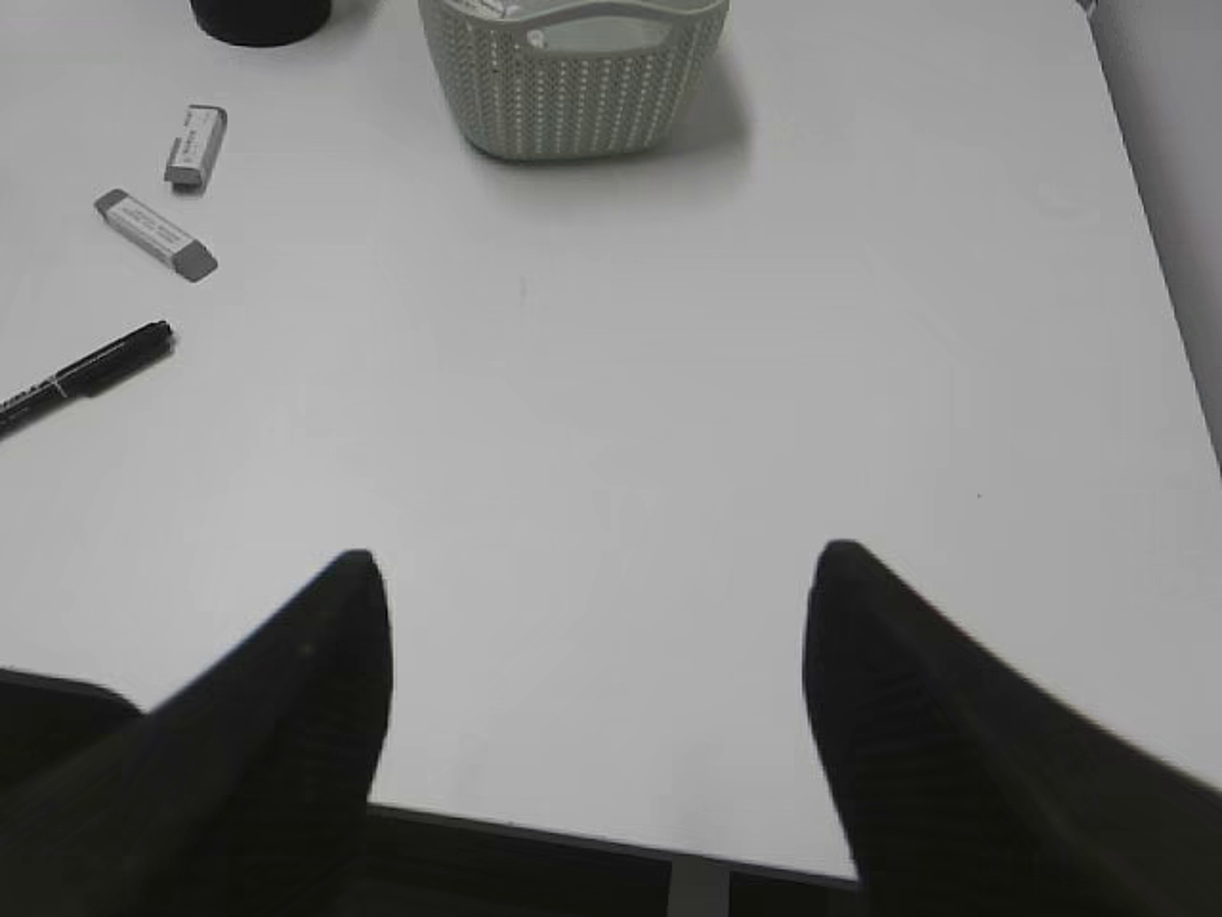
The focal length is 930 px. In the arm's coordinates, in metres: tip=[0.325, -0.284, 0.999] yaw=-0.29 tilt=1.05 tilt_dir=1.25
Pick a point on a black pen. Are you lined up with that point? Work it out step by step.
Black pen: at (146, 344)
Going straight down, the gripper lands at: (561, 907)
Error right in the picture ≈ -0.177 m
Error up in the picture ≈ 0.212 m
Picture right, in the arm's axes = (cos(yaw), sin(yaw)) = (cos(-0.29), sin(-0.29)) = (0.958, -0.286)
Picture up, in the arm's axes = (-sin(yaw), cos(yaw)) = (0.286, 0.958)
Move = error right × picture right + error up × picture up = -0.177 × (0.958, -0.286) + 0.212 × (0.286, 0.958) = (-0.109, 0.254) m
Goal = tip + move = (0.325, -0.284) + (-0.109, 0.254) = (0.216, -0.030) m
Distance to move = √((-0.109)² + 0.254²) = 0.276 m
Lined up (within 0.02 m)? 0.276 ≥ 0.02, so no
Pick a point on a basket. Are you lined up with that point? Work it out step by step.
Basket: at (587, 77)
Going straight down, the gripper lands at: (561, 907)
Error right in the picture ≈ 0.006 m
Error up in the picture ≈ 0.340 m
Picture right, in the arm's axes = (cos(yaw), sin(yaw)) = (cos(-0.29), sin(-0.29)) = (0.958, -0.286)
Picture up, in the arm's axes = (-sin(yaw), cos(yaw)) = (0.286, 0.958)
Move = error right × picture right + error up × picture up = 0.006 × (0.958, -0.286) + 0.340 × (0.286, 0.958) = (0.103, 0.324) m
Goal = tip + move = (0.325, -0.284) + (0.103, 0.324) = (0.428, 0.040) m
Distance to move = √(0.103² + 0.324²) = 0.340 m
Lined up (within 0.02 m)? 0.340 ≥ 0.02, so no
